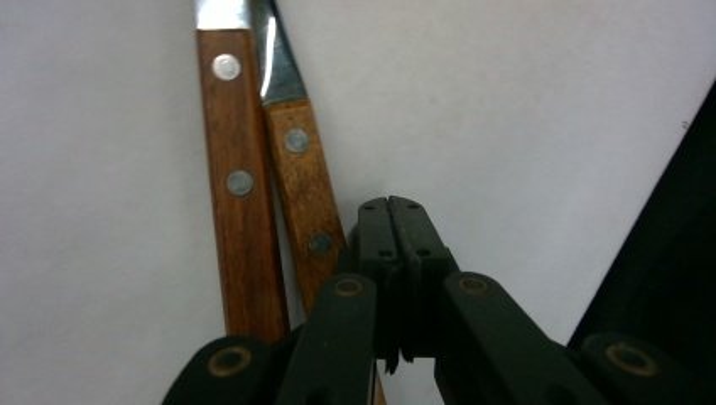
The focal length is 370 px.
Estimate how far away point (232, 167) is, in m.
0.09
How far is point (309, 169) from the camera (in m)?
0.09
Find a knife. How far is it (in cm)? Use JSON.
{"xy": [245, 218], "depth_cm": 9.0}
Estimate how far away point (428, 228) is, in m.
0.08
